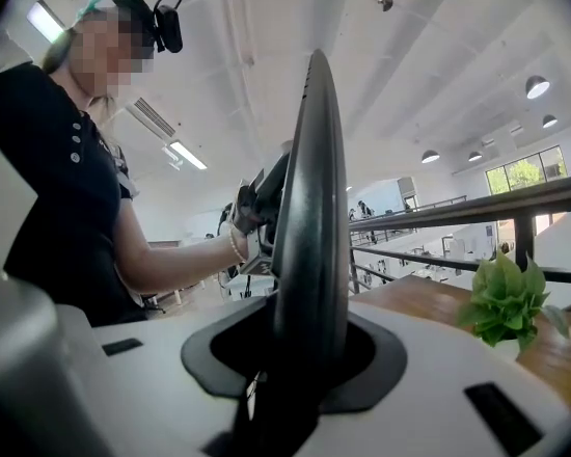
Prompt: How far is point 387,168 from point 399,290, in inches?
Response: Approximately 201.5 inches.

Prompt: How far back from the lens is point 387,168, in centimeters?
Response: It's roughly 422.6 centimeters from the lens.

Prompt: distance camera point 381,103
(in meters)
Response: I'd say 2.563 meters.

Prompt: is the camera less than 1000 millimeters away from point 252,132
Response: no

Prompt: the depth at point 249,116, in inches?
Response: Around 102.3 inches.

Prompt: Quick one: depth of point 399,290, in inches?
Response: Somewhere near 20.6 inches.

